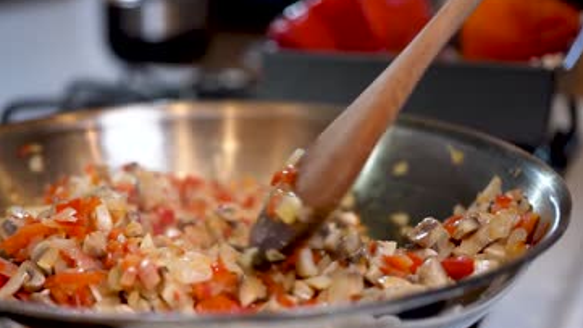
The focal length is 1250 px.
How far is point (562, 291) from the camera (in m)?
0.61
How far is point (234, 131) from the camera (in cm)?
70.1
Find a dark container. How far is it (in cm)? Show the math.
Location: (438, 88)
Edges: (264, 75), (561, 91)
Size in pixels = √((561 - 264)² + (91 - 75)²) = 297 px
Actual size ≈ 18.1 cm
Distance = focal length × actual size / size in pixels = 1250 × 18.1 / 297 = 76.2 cm
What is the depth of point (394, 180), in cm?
67.2
